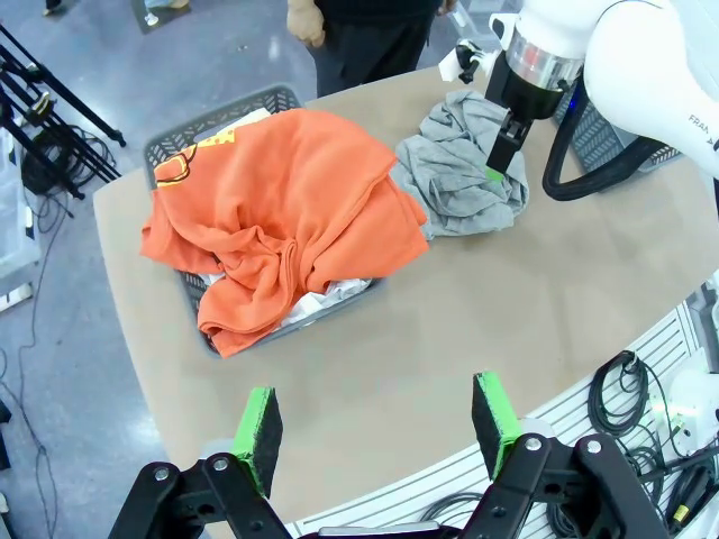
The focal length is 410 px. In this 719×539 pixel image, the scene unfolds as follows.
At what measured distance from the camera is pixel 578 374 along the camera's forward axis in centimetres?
57.3

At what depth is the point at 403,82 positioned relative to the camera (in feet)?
2.138

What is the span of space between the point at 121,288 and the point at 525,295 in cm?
61.8

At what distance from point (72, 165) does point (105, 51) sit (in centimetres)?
68.5

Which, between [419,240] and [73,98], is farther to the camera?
[73,98]

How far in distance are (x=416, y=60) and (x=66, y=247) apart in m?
1.520

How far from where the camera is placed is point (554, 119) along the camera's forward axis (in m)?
0.661

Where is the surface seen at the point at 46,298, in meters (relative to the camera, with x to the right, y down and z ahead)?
(-1.306, 0.115, 1.359)

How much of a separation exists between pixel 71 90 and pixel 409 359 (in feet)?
6.904

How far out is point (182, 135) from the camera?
495mm

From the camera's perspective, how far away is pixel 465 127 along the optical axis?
0.621 metres

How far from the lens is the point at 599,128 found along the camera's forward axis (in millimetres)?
560

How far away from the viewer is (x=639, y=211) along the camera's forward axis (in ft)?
2.102

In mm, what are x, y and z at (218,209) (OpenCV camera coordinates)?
(-153, -68, 428)

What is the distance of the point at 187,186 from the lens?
16.61 inches

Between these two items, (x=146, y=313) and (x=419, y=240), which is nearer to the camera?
(x=419, y=240)

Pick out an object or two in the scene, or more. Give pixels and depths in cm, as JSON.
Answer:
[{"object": "crumpled light grey cloth garment", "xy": [461, 181], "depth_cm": 58.3}]

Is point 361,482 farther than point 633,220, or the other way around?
point 633,220
